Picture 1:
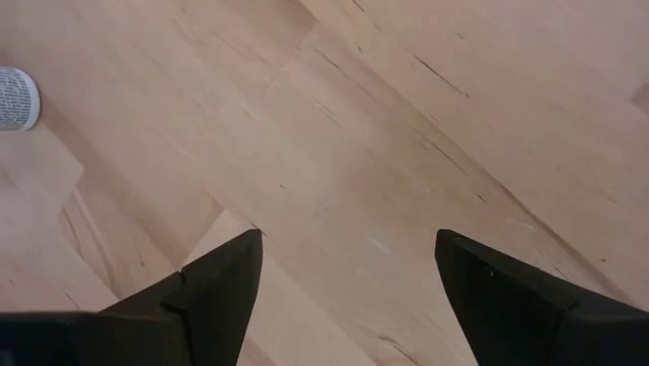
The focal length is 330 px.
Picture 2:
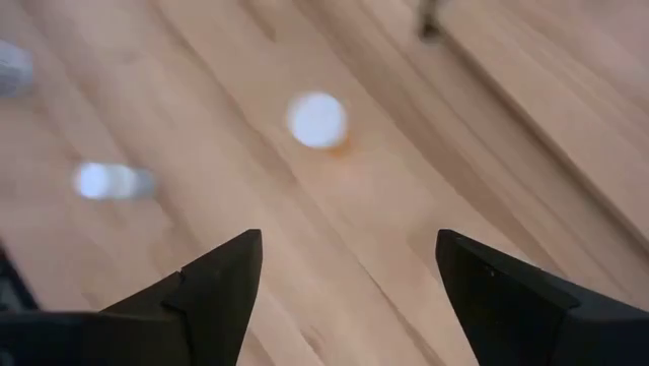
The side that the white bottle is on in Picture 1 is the left.
